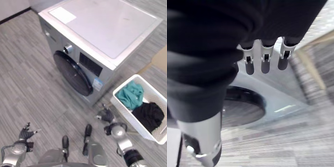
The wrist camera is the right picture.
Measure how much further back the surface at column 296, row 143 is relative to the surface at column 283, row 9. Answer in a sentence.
With the surface at column 283, row 9 set to zero depth, the surface at column 296, row 143 sits at 476 mm.
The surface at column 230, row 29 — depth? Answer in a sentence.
From the lens, the surface at column 230, row 29 is about 55 mm away.
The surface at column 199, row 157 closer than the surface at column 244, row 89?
Yes.
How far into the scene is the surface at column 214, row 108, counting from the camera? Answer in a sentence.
The range from the camera to the surface at column 214, row 108 is 74 mm.
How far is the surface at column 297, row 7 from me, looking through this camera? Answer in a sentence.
In this image, the depth of the surface at column 297, row 7 is roughly 65 mm.
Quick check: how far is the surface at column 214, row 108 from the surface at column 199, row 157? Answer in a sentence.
The surface at column 214, row 108 and the surface at column 199, row 157 sit about 63 mm from each other.
